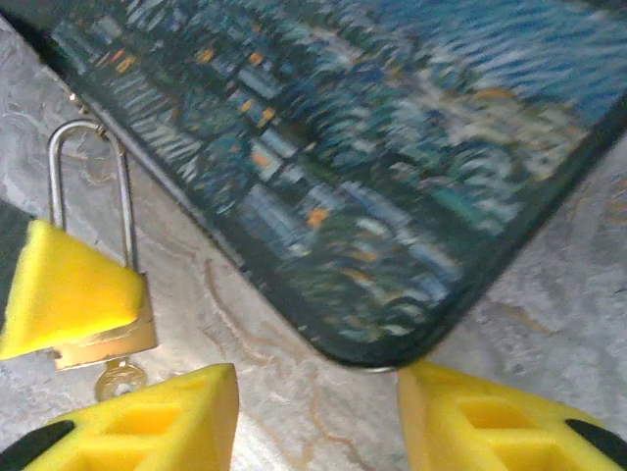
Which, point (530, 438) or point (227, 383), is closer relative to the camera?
point (530, 438)

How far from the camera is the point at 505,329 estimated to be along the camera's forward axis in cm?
13.0

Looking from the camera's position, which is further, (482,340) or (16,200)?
(16,200)

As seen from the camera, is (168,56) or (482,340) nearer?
(168,56)

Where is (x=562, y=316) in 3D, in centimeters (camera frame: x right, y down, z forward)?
(8.3, 2.7, 12.6)

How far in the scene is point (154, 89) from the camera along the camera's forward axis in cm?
8.8

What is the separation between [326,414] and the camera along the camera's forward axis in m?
0.136

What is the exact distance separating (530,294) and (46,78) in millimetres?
299

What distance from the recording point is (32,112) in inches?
9.35

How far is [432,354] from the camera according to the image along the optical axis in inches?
5.24

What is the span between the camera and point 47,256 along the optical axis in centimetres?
9.6

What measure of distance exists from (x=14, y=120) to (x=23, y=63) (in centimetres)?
4.8

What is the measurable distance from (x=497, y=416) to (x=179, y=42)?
0.350 feet

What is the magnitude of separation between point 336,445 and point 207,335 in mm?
66

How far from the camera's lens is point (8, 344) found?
8.8 cm

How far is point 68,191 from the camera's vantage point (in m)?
0.206

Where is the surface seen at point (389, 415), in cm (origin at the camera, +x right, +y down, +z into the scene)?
(2.6, 6.1, 13.0)

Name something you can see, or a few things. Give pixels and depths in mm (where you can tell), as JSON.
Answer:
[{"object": "padlock", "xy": [107, 343], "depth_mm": 120}, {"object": "box", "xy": [372, 177]}, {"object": "key", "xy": [117, 379]}]
